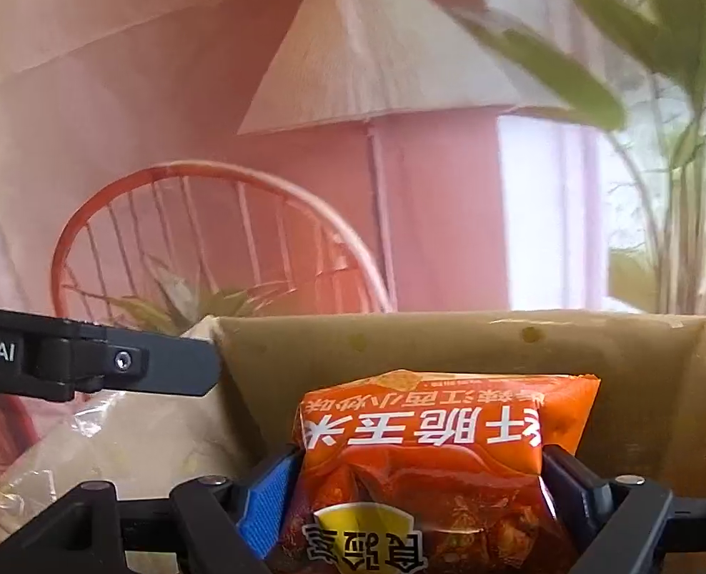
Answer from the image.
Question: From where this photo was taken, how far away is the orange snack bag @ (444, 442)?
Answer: 11.8 centimeters

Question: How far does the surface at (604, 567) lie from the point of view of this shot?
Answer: 5.7 centimeters

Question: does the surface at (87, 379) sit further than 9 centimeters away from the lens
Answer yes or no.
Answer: Yes

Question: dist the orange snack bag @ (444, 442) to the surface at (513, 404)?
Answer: 2.4 centimeters

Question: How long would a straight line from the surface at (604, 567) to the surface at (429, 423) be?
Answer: 6.9 centimeters

